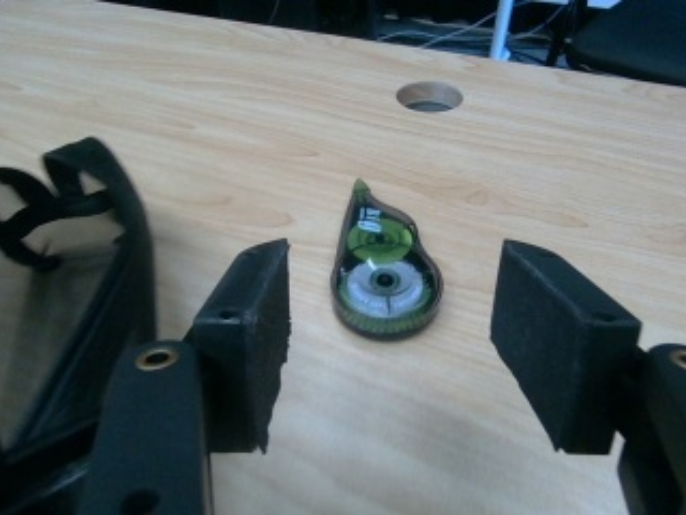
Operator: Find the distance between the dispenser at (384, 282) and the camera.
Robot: 20.2 centimeters
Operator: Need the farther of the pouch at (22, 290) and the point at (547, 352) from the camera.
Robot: The pouch at (22, 290)
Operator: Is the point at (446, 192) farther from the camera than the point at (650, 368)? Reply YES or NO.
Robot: YES
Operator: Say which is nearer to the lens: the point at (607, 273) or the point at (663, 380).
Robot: The point at (663, 380)
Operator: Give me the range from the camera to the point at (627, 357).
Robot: 7.2 centimeters
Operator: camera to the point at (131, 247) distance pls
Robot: 13.1 centimeters
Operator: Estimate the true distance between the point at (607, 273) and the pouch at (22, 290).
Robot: 28.1 centimeters
